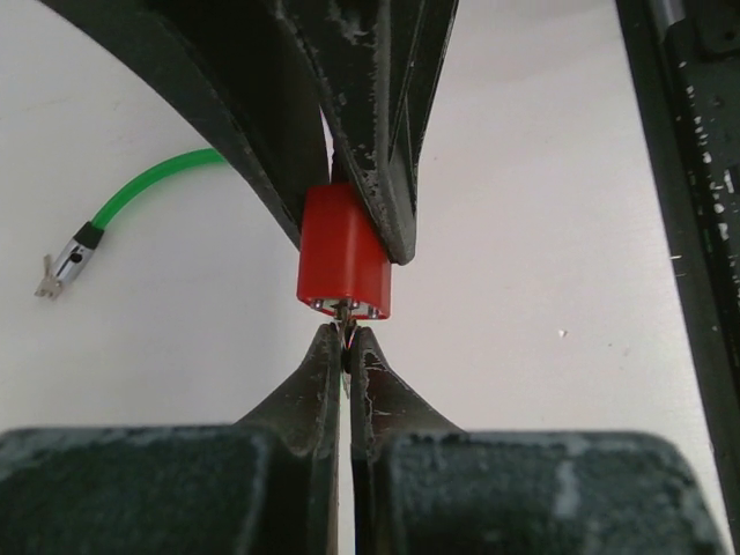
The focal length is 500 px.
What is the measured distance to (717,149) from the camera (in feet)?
1.041

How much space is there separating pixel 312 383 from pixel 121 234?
41.8cm

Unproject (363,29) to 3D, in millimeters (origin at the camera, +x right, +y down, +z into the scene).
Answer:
(-1, -42, 84)

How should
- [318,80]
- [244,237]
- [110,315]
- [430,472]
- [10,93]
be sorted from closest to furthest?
[430,472]
[318,80]
[244,237]
[110,315]
[10,93]

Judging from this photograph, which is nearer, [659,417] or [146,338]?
[659,417]

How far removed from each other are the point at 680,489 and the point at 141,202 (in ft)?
1.586

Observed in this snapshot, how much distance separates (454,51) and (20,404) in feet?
1.623

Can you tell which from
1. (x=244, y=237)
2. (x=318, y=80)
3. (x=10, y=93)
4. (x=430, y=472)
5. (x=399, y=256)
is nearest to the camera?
(x=430, y=472)

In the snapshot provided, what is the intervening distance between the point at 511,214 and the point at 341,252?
254 millimetres

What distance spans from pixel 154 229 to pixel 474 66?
0.303 m

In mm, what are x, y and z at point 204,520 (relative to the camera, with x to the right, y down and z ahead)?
(-10, 15, 30)

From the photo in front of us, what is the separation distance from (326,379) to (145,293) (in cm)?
37.9

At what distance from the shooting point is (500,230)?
1.151 ft

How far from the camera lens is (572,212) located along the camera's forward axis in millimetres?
339

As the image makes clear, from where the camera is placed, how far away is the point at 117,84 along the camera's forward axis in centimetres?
48.5

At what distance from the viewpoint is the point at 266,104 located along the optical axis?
0.382 feet

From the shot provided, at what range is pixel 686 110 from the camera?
0.328 m

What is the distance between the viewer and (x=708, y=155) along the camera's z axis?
319 mm

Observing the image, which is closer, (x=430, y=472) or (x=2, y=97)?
(x=430, y=472)

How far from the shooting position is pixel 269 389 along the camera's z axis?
380 mm

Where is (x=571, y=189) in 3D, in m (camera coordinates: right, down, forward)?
(0.137, -0.060, 0.342)

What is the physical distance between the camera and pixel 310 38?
0.086 m
